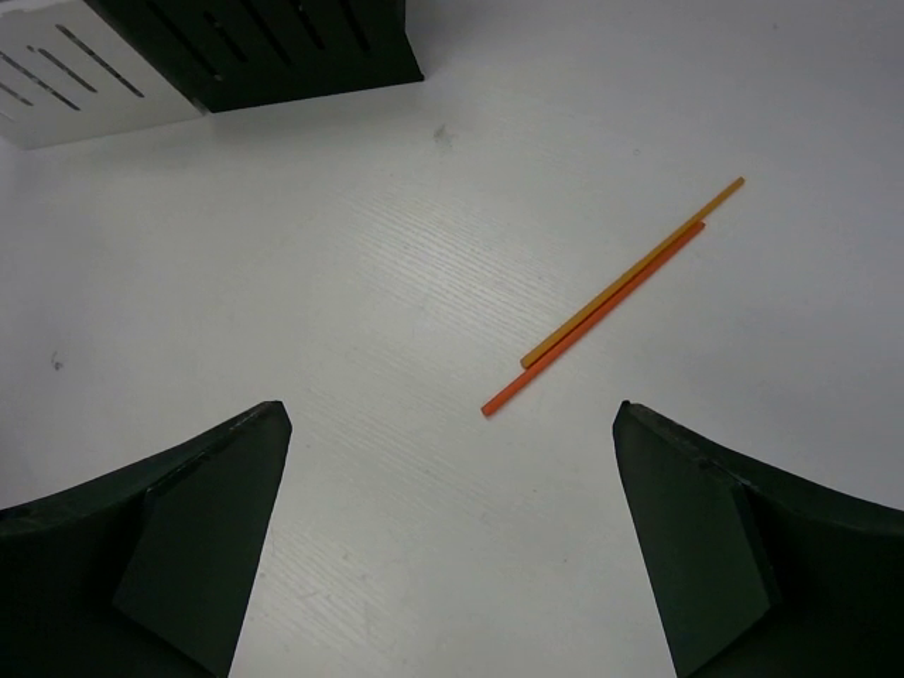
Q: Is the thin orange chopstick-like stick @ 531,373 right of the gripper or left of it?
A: Right
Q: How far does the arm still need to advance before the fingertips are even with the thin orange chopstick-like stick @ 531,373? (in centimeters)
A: 13.3 cm
